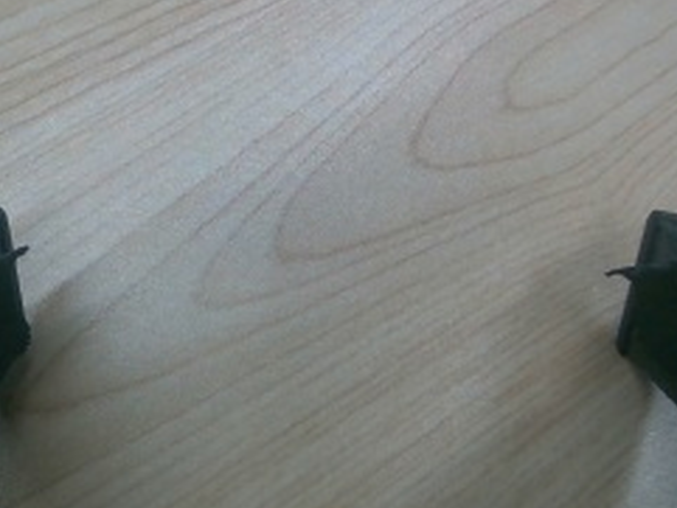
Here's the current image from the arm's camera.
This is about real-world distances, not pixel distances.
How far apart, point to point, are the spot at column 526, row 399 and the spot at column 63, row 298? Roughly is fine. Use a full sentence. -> Going straight from the spot at column 526, row 399 to the spot at column 63, row 298 covers 8 cm.
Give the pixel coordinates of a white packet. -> I can't see the white packet here.
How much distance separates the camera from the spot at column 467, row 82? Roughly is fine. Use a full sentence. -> From where the picture was taken, the spot at column 467, row 82 is about 12 cm away.
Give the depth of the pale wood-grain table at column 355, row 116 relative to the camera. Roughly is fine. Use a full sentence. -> The estimated depth of the pale wood-grain table at column 355, row 116 from the camera is 11 cm.
